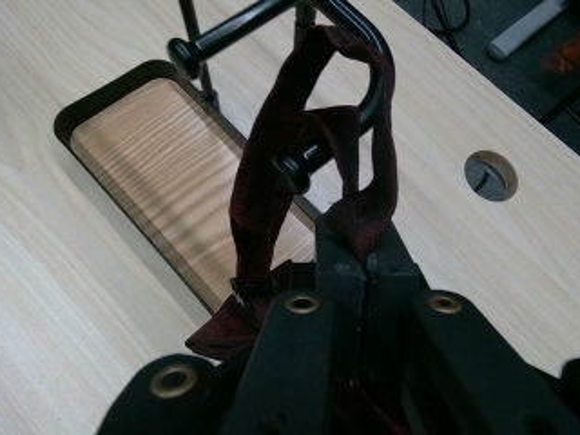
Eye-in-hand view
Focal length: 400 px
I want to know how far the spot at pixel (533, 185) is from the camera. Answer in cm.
33.5cm.
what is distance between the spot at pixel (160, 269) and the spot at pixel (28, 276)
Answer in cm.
8.6cm.
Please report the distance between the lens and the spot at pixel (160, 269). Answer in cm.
28.4cm.
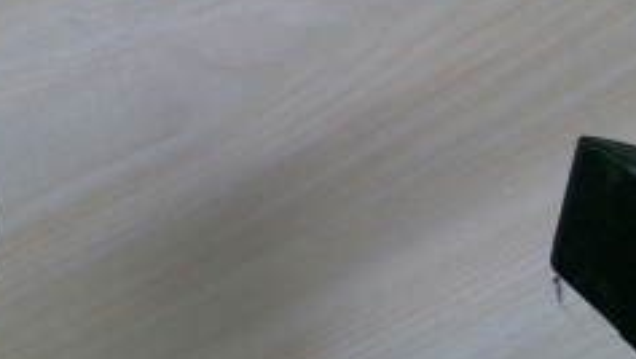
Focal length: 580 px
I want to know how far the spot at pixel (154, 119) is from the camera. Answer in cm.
16.4cm.
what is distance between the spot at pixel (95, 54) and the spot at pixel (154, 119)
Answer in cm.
2.6cm.
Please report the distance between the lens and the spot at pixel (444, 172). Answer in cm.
17.5cm.
